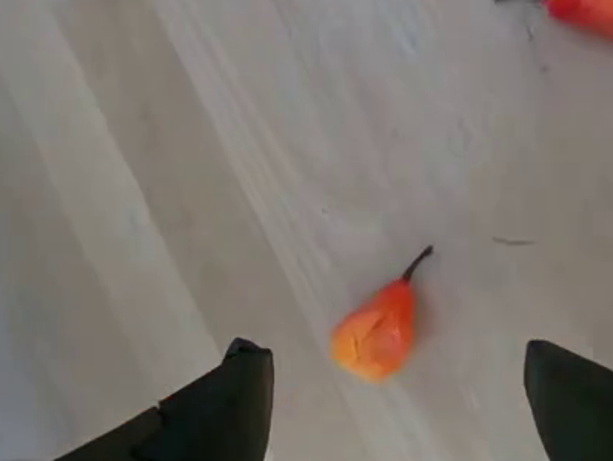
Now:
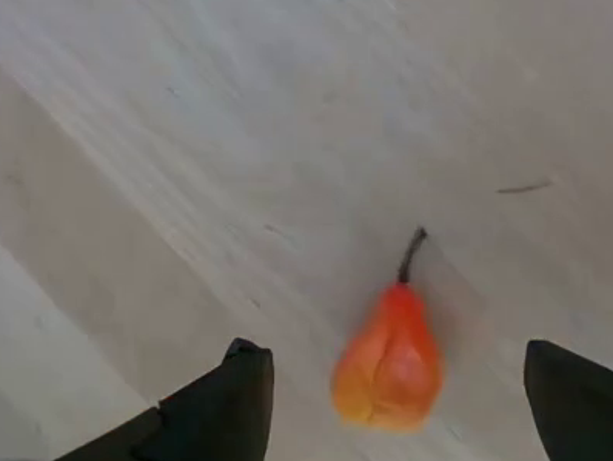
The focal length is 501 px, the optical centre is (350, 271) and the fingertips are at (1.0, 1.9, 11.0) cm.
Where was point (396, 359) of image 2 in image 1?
[381, 332]
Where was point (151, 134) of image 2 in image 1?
[258, 114]
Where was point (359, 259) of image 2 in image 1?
[381, 254]
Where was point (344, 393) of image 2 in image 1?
[339, 342]
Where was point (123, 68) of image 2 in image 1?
[252, 57]
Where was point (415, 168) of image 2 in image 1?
[439, 202]
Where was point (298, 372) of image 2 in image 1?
[313, 317]
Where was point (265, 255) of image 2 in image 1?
[315, 230]
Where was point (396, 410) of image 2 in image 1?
[371, 365]
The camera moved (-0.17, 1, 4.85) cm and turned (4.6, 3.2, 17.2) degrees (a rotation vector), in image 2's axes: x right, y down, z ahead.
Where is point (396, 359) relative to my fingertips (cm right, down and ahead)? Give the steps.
Match in image 1: (381, 332)
Lens distortion: small
With the camera's turn undone = (381, 332) rotated by (-4.6, -3.2, -17.2) degrees = (376, 365)
Shift in x = 376 - 396 = -20 px
Pixels from centre = 376 - 350 = 26 px
Depth = (focal length * move right - pixels from centre * move ahead) / shift = (501 * (-0.17) - 26 * 4.85) / (-20) = (-85.17 - 126.1) / (-20) = -211.27 / (-20) = 10.6 cm
Right of the camera = (x - centre x) * depth / focal length = (396 - 350) * 10.6 / 501 = 1.0 cm
Down from the camera = (y - centre y) * depth / focal length = (359 - 271) * 10.6 / 501 = 1.9 cm
From the fingertips = (right, down, depth) - fingertips = (1.0, 1.9, 10.6) - (1.0, 1.9, 11.0) = (0.0, 0.0, -0.4) cm
Would closing now pinch that exact spot? yes
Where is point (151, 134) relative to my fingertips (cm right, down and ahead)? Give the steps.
Match in image 1: (258, 114)
Lens distortion: small
With the camera's turn undone = (258, 114) rotated by (-4.6, -3.2, -17.2) degrees = (195, 193)
Shift in y = 193 - 134 = 59 px
Pixels from centre = 193 - 271 = -78 px
Depth = (focal length * move down - pixels from centre * move ahead) / shift = (501 * 1 - (-78) * 4.85) / 59 = (501 - (-378.3)) / 59 = 879.3 / 59 = 14.9 cm
Right of the camera = (x - centre x) * depth / focal length = (151 - 350) * 14.9 / 501 = -5.9 cm
Down from the camera = (y - centre y) * depth / focal length = (134 - 271) * 14.9 / 501 = -4.1 cm
From the fingertips = (right, down, depth) - fingertips = (-5.9, -4.1, 14.9) - (1.0, 1.9, 11.0) = (-6.9, -6.0, 3.9) cm
Would closing now pinch that exact spot? no
